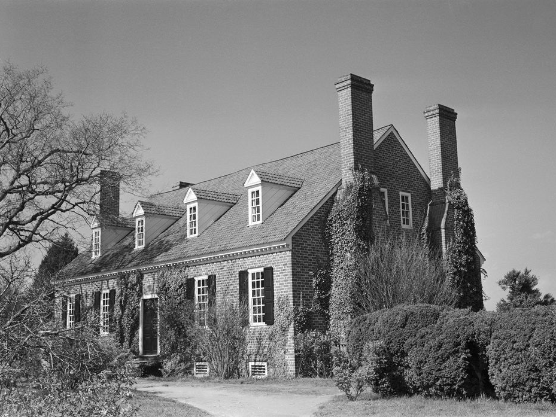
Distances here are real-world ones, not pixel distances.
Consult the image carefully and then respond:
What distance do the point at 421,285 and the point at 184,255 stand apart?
359 inches

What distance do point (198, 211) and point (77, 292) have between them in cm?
865

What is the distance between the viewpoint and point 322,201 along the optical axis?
21.9m

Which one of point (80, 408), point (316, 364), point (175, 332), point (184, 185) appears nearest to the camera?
point (80, 408)

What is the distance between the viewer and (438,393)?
13.3m

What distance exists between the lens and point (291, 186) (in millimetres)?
24220

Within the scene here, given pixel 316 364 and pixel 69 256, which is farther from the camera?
pixel 69 256

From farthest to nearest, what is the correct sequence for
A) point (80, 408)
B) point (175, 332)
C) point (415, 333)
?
point (175, 332) → point (415, 333) → point (80, 408)

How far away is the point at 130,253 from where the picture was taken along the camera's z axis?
2928cm

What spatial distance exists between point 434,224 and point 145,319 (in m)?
12.1

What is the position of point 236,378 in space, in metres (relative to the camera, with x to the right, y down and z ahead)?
(-1.35, 5.48, 21.29)

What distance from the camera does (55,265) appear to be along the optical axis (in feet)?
127

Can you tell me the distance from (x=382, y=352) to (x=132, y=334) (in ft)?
51.4

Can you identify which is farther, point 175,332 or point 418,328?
point 175,332

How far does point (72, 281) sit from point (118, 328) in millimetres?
4589

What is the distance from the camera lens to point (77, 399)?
30.4 feet

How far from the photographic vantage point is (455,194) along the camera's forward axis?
80.6 feet

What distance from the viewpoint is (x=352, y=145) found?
22.3 meters

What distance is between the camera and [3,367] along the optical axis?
11216 mm

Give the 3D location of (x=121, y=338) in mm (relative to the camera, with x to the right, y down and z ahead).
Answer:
(-6565, 5459, 27751)

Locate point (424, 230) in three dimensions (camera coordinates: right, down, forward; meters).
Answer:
(5.41, 0.82, 24.48)

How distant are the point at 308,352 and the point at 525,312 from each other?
9.08 metres

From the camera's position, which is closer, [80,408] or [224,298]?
[80,408]
